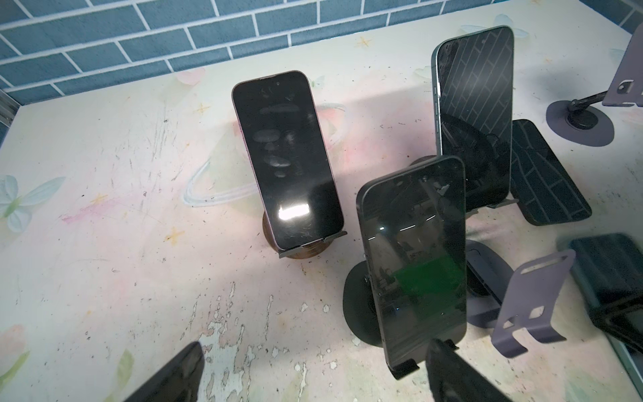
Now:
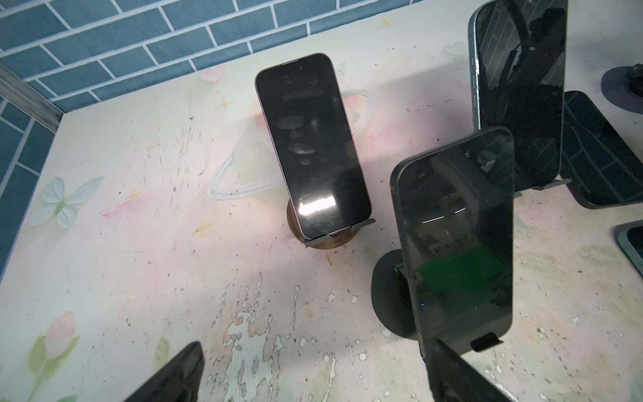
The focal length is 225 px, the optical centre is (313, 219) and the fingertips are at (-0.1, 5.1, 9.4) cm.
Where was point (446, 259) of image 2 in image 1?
[419, 264]
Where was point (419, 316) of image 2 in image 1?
[383, 325]
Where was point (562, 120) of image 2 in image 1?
[512, 146]
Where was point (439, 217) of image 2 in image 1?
[412, 226]
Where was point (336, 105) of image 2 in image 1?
[312, 121]
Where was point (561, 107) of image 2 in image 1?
[509, 135]
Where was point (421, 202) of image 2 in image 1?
[395, 211]
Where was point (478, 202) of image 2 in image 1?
[442, 215]
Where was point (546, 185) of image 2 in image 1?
[498, 203]
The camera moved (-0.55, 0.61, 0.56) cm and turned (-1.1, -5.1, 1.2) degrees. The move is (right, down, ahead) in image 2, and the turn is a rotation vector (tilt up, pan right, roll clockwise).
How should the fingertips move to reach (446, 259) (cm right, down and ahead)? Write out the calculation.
Match in image 1: (419, 264)
Lens distortion: small
Corrected for the turn = (419, 264) rotated by (1.1, 5.1, -1.2) degrees = (445, 259)
Disparity in x = 445 - 446 = -1 px, too small to triangulate
Depth ≈ 13.9 cm
Right of the camera ≈ 8.2 cm
Down from the camera ≈ 2.3 cm
Offset = (right, down, depth) - fingertips = (8.2, 2.3, 13.9) - (-0.1, 5.1, 9.4) = (8.3, -2.8, 4.5) cm
If I closed now, would that point be between the fingertips? no
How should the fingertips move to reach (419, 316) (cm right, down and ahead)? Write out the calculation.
Match in image 1: (383, 325)
Lens distortion: small
Corrected for the turn = (383, 325) rotated by (1.1, 5.1, -1.2) degrees = (407, 321)
Disparity in x = 407 - 419 = -12 px
Pixels from centre = 407 - 313 = 94 px
Depth = (focal length · move right - pixels from centre · move ahead) / disparity = (225 · (-0.55) - 94 · 0.56) / (-12) = (-123.75 - 52.64) / (-12) = -176.39 / (-12) = 14.7 cm
Right of the camera ≈ 7.0 cm
Down from the camera ≈ 5.9 cm
Offset = (right, down, depth) - fingertips = (7.0, 5.9, 14.7) - (-0.1, 5.1, 9.4) = (7.1, 0.8, 5.3) cm
If I closed now, would that point be between the fingertips? no
